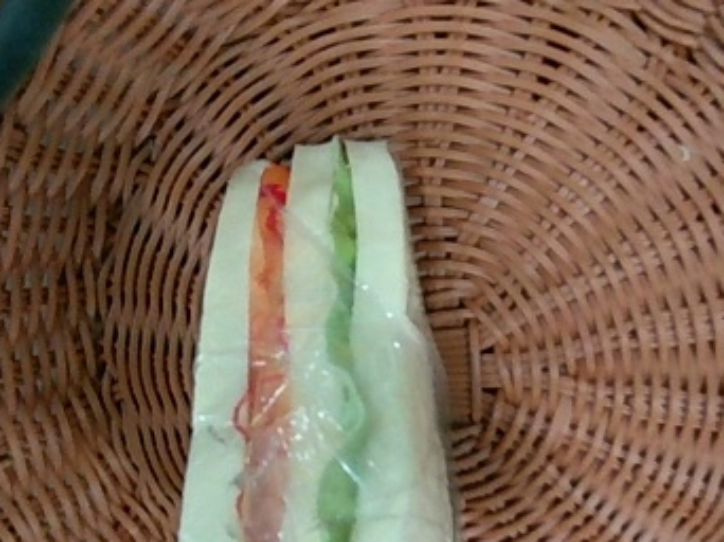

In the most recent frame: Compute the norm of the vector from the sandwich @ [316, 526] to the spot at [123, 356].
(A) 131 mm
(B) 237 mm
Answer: (A) 131 mm
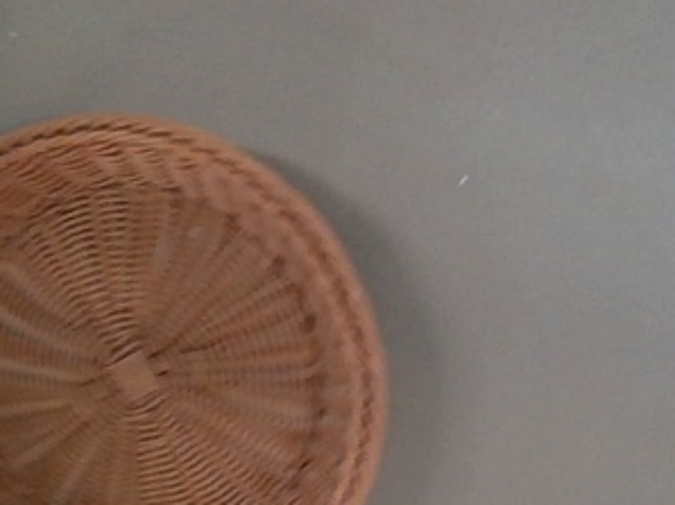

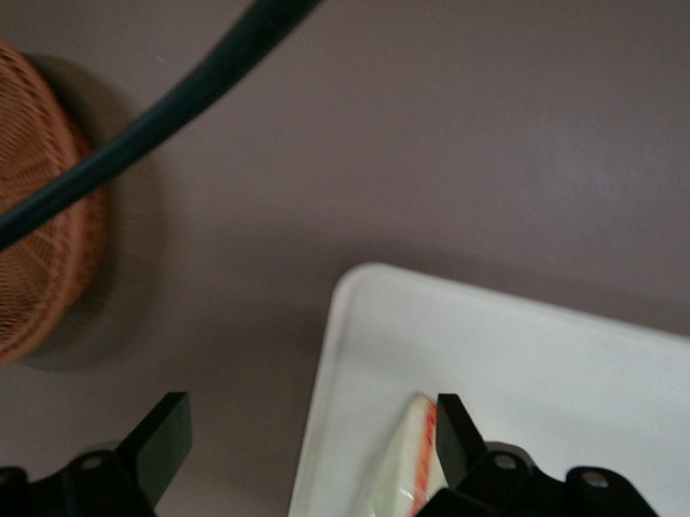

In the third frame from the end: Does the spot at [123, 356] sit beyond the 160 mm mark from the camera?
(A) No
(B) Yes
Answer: (B) Yes
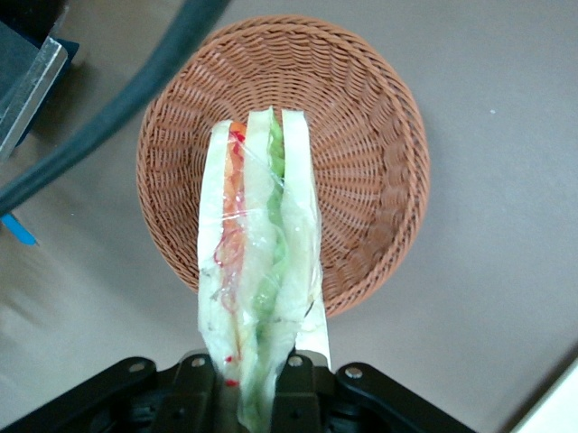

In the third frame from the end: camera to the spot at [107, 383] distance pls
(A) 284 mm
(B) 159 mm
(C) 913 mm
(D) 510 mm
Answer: (D) 510 mm
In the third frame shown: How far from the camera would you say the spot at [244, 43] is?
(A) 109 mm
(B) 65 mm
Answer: (A) 109 mm
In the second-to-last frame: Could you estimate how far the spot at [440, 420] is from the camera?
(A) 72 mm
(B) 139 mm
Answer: (B) 139 mm
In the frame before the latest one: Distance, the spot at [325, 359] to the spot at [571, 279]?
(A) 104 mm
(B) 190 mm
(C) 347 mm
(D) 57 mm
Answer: (B) 190 mm
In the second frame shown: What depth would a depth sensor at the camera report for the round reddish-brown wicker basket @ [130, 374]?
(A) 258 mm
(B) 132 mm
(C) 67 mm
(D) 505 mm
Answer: (D) 505 mm
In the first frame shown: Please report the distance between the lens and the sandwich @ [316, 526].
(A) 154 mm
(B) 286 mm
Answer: (A) 154 mm
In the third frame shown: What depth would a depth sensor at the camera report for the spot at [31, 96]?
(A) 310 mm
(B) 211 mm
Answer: (A) 310 mm
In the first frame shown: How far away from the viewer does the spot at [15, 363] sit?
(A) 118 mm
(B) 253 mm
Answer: (B) 253 mm
